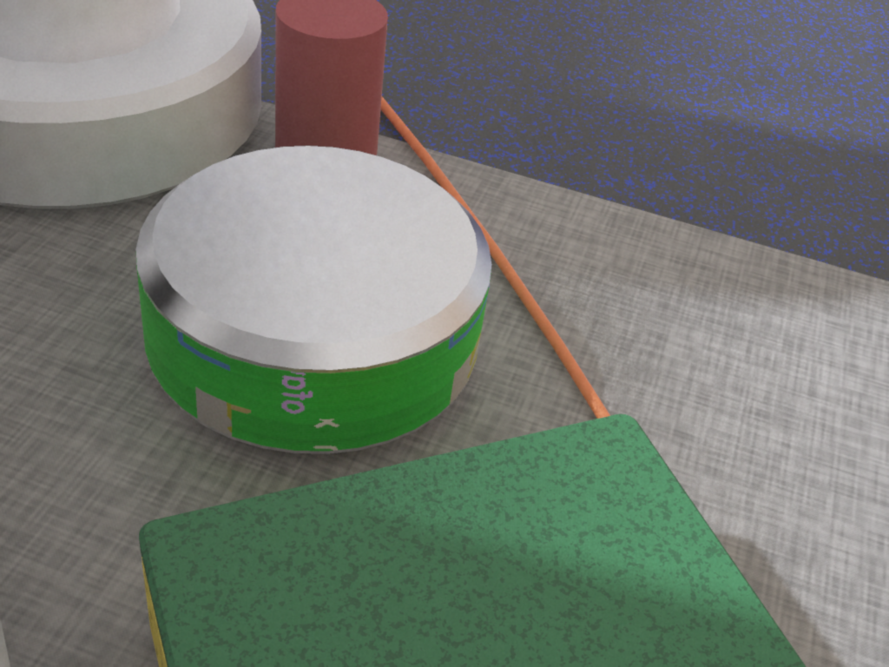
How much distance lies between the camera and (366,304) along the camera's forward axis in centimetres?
24.3

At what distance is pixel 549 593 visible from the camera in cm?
19.5

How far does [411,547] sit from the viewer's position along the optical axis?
0.653ft

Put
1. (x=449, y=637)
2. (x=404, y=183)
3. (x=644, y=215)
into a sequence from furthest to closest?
(x=644, y=215), (x=404, y=183), (x=449, y=637)

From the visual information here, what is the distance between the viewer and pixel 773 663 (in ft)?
0.621

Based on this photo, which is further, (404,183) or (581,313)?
(581,313)

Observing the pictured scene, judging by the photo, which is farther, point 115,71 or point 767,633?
point 115,71

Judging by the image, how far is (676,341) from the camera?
0.982 ft

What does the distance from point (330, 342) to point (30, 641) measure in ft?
0.274

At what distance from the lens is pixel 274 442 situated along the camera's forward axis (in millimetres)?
247

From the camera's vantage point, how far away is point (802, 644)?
0.230 m

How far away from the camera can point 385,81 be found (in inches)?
15.35

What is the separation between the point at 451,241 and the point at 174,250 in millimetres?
65

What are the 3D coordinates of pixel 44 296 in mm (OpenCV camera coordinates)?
(-105, -10, 285)

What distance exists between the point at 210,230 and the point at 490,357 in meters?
0.080

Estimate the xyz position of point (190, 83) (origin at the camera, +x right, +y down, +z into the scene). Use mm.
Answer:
(-72, -71, 308)

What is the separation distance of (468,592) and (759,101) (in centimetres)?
27.9
